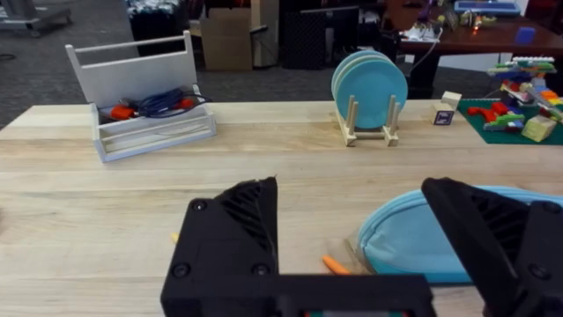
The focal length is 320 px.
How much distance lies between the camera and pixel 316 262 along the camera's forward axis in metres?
0.345

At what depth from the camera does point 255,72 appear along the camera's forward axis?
3.174 m

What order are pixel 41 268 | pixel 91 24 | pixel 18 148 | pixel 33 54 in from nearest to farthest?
pixel 41 268, pixel 18 148, pixel 33 54, pixel 91 24

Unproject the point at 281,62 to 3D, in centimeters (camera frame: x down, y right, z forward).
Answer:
(-100.2, 0.0, 337.6)

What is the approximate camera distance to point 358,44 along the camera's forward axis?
124.91 inches

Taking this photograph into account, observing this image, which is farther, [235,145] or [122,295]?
[235,145]

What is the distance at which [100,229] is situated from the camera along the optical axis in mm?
384

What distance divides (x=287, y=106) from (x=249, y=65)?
8.804 ft

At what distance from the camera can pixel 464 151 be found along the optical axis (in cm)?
51.1

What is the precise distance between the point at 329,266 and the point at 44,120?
0.594 meters

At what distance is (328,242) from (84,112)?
1.790ft

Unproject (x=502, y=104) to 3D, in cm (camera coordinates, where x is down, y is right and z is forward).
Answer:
(-9.9, 40.5, 59.2)

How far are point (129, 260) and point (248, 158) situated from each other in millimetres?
220

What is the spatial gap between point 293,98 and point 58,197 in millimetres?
2387

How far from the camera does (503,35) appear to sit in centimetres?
141.0

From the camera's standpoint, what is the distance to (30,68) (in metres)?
3.368

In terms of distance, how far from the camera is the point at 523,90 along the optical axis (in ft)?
1.819

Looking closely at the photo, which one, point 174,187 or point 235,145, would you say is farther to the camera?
point 235,145

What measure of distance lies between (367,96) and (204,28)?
2815 mm

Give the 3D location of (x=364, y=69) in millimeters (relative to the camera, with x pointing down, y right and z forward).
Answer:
(-141, 131, 509)

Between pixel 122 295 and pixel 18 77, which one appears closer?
pixel 122 295

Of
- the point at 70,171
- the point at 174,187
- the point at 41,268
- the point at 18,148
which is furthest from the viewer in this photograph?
the point at 18,148

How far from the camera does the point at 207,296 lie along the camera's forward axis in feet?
0.308
